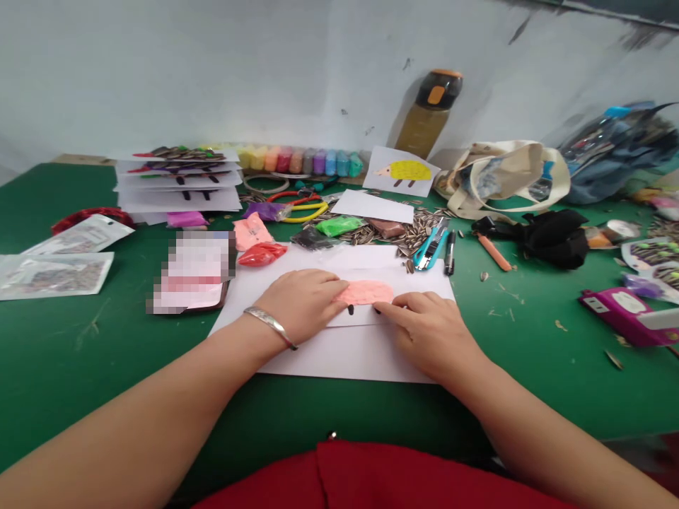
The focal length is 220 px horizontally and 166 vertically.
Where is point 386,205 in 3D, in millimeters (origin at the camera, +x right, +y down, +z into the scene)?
(95, -130, 435)

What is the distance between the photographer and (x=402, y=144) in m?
0.431

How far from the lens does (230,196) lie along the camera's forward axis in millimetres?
388

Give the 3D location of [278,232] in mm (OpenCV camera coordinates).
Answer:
(-106, -51, 382)

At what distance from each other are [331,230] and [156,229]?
0.266 meters

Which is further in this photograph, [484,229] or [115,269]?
[484,229]

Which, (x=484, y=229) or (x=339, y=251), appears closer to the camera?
(x=339, y=251)

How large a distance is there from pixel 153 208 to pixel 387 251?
372 mm

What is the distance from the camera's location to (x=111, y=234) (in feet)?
1.052

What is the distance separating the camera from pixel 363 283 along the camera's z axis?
1.021 ft

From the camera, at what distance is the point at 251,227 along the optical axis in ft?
1.169

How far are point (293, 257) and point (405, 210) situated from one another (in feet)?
0.824

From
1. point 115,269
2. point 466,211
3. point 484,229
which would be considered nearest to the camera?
point 115,269

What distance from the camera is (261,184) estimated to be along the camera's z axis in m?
0.456

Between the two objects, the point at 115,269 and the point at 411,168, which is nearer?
the point at 115,269

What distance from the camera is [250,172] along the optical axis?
1.516 feet

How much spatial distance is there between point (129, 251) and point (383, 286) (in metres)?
0.365

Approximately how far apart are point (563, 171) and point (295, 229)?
515 mm

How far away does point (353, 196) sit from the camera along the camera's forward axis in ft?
1.462

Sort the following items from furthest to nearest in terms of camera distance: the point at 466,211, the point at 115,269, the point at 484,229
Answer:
the point at 466,211
the point at 484,229
the point at 115,269

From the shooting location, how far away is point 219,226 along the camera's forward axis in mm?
367

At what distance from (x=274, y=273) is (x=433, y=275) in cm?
23.8

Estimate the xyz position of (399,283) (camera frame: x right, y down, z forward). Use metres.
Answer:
(0.088, 0.056, 0.317)
